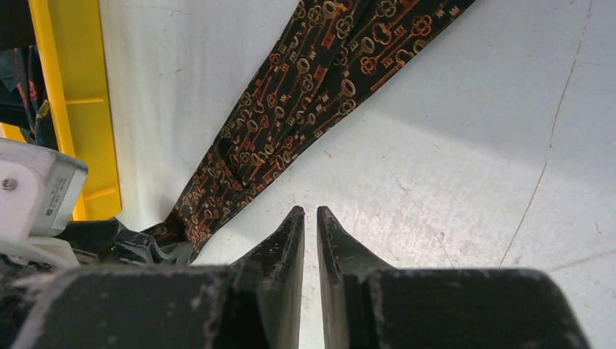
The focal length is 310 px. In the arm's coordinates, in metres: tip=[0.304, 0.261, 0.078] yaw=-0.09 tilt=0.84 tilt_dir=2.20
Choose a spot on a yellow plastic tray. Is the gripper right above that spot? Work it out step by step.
Yellow plastic tray: pixel (65, 18)
Where the gripper would land: (374, 176)
Offset right in the picture ≈ -0.321 m
Offset up in the picture ≈ 0.126 m
Picture right, in the arm's axes = (cos(yaw), sin(yaw)) = (cos(-0.09), sin(-0.09)) = (0.996, -0.090)
Picture up, in the arm's axes = (-sin(yaw), cos(yaw)) = (0.090, 0.996)
Move = offset right × picture right + offset up × picture up = -0.321 × (0.996, -0.090) + 0.126 × (0.090, 0.996) = (-0.308, 0.154) m
Goal = tip + move = (0.304, 0.261) + (-0.308, 0.154) = (-0.004, 0.415) m
Distance to move = √((-0.308)² + 0.154²) = 0.344 m
Lined up (within 0.02 m)? 0.344 ≥ 0.02, so no
